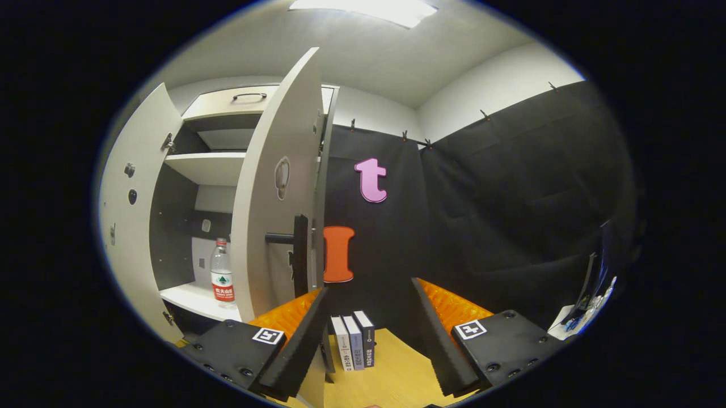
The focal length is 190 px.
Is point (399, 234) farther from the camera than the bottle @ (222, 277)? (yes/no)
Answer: yes
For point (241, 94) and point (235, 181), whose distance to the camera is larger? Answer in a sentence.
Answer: In this photo, of point (241, 94) and point (235, 181), the more distant one is point (235, 181).
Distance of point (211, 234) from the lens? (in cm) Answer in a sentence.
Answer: Looking through the camera, point (211, 234) is about 53.4 cm away.
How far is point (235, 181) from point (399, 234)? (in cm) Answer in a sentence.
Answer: Point (235, 181) and point (399, 234) sit about 91.1 cm from each other.
